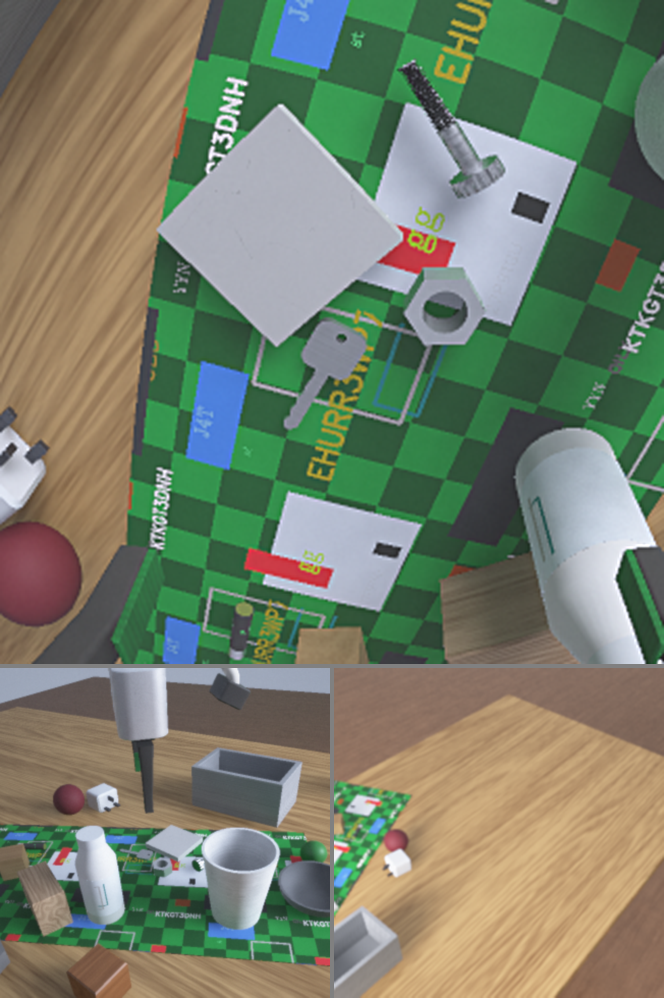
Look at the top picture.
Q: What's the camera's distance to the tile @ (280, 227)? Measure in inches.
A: The depth is 8.6 in.
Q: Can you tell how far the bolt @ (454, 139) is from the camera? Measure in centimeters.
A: Its depth is about 19.6 cm.
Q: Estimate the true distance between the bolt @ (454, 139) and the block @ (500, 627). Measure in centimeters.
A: Roughly 20.8 cm.
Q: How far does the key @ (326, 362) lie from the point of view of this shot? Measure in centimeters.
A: About 24.6 cm.
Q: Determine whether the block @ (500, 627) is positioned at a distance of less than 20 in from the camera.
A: Yep.
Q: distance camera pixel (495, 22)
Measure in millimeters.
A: 189 mm from the camera.
